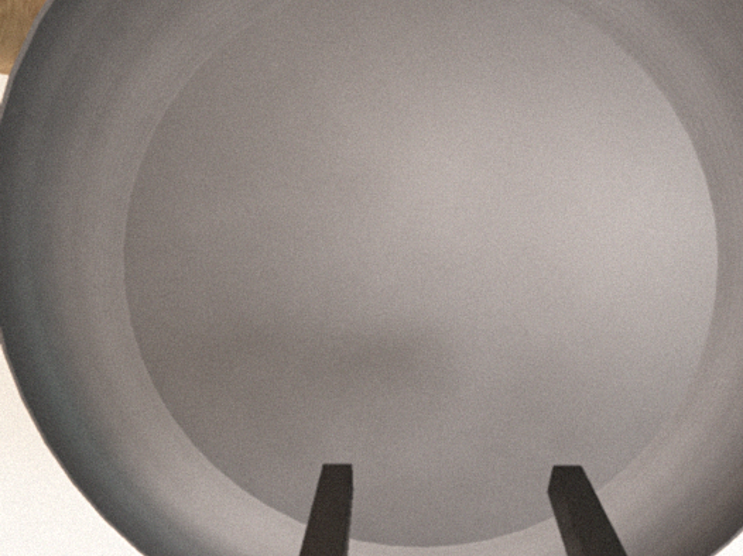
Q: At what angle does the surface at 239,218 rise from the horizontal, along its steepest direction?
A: 0°
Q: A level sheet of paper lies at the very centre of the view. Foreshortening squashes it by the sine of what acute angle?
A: 75°
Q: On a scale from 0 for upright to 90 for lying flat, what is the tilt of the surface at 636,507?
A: 63°
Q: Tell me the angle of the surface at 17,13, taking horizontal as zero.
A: 90°
